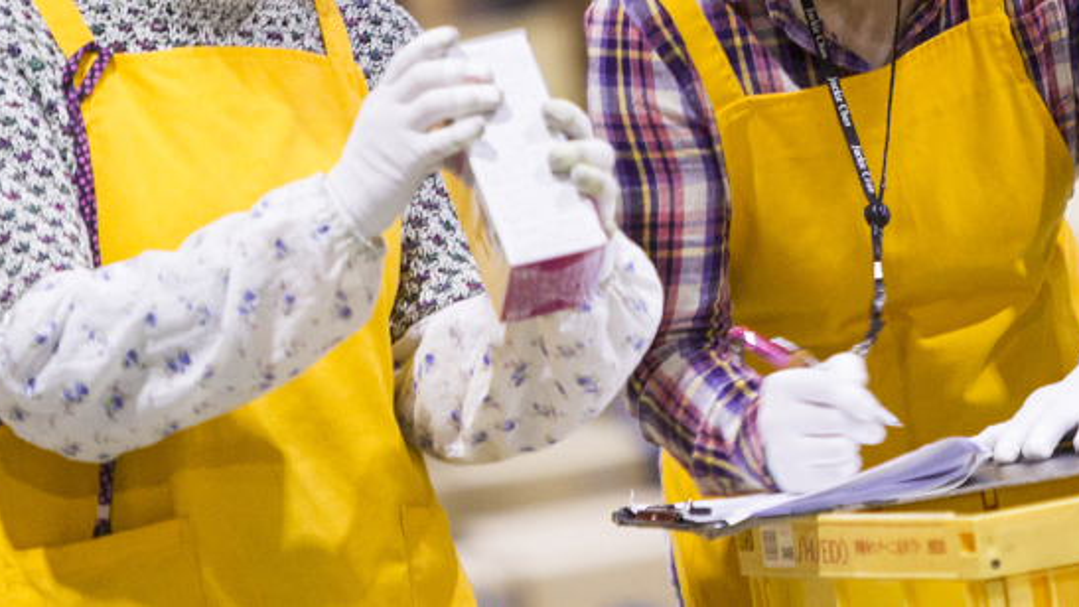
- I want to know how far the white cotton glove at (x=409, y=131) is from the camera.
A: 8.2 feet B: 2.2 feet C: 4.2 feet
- C
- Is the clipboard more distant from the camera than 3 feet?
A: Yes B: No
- A
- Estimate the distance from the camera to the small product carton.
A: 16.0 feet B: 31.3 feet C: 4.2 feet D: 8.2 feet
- C
